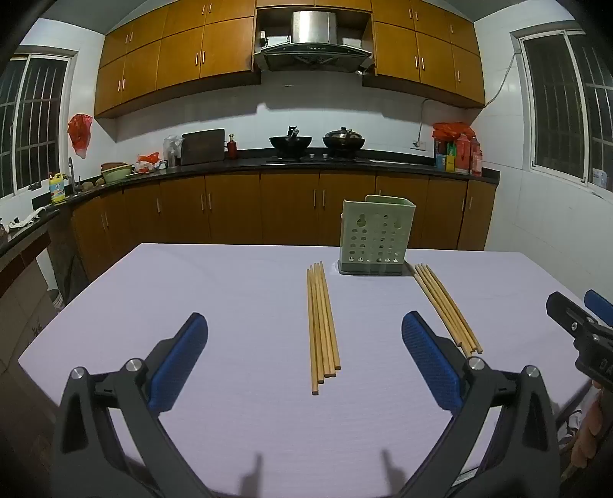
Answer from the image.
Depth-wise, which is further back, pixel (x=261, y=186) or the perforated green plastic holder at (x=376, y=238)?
Pixel (x=261, y=186) is more distant.
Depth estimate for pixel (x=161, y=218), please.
Close to 156.5 centimeters.
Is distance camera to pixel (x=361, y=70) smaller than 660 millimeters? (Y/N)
N
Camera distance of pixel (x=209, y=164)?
It's about 167.8 centimeters away.
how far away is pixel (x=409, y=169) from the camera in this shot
About 148.9 centimeters from the camera.
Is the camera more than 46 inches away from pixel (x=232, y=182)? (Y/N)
Y
